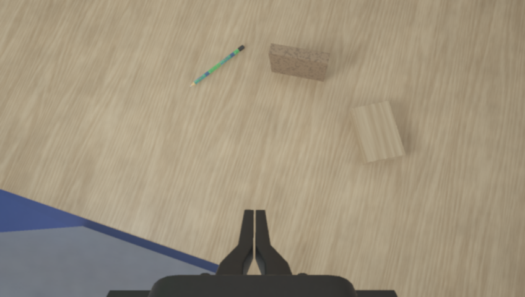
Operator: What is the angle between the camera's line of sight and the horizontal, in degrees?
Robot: 76°.
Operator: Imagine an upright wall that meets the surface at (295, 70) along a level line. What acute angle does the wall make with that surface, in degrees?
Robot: 0°.
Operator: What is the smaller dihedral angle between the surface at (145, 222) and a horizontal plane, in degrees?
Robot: 0°.
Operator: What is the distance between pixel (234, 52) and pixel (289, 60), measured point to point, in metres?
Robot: 0.114 meters.
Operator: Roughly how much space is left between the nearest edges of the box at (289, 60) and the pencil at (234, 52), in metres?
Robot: 0.060 meters.
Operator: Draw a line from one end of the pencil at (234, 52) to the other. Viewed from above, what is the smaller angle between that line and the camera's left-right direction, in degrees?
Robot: 37°.
